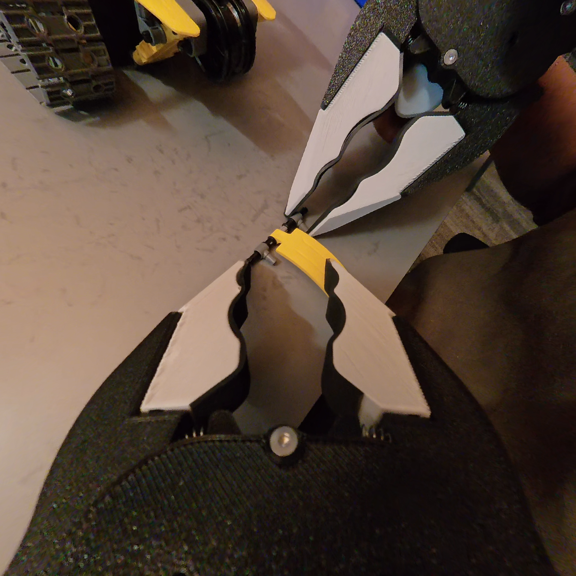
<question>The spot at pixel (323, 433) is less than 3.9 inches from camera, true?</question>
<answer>Nope</answer>
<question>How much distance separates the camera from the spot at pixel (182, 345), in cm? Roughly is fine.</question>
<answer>8 centimetres</answer>
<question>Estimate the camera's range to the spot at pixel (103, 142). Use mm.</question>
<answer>150 millimetres</answer>
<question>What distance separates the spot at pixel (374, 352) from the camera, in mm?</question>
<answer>78 millimetres</answer>
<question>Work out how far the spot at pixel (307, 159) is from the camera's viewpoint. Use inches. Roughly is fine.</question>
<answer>6 inches</answer>
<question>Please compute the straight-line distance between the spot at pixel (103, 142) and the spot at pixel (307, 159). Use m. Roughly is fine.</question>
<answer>0.13 metres</answer>
